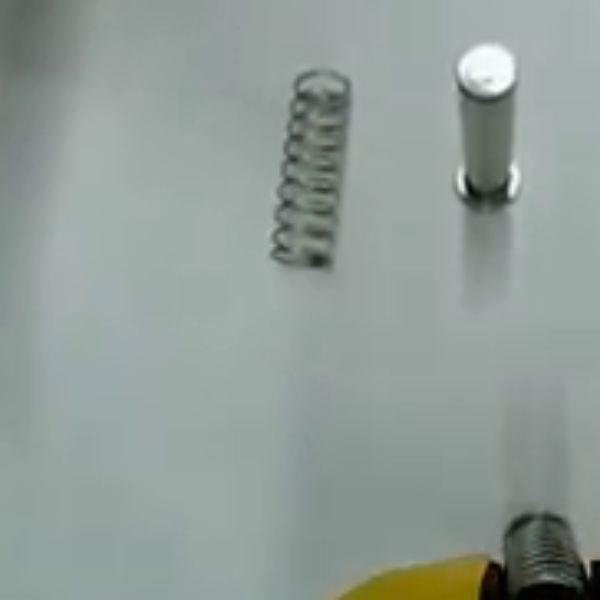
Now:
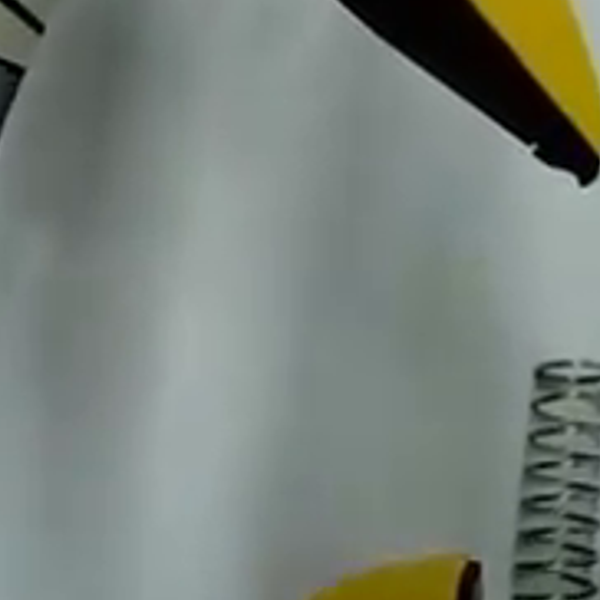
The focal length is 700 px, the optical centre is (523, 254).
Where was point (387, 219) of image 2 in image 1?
[213, 17]
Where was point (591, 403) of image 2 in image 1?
[335, 105]
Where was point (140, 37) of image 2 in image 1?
out of view
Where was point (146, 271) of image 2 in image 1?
[57, 80]
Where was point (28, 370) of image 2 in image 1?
out of view
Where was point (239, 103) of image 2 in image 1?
out of view
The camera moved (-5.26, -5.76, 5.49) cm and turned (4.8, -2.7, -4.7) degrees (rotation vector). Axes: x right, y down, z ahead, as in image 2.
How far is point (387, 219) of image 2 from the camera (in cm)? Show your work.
Same point in image 1: (213, 17)
Lens distortion: too large to triangulate
Depth by eye ≈ 15.2 cm
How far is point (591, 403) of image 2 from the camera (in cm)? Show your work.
Same point in image 1: (335, 105)
Lens distortion: too large to triangulate
Depth by eye ≈ 13.2 cm
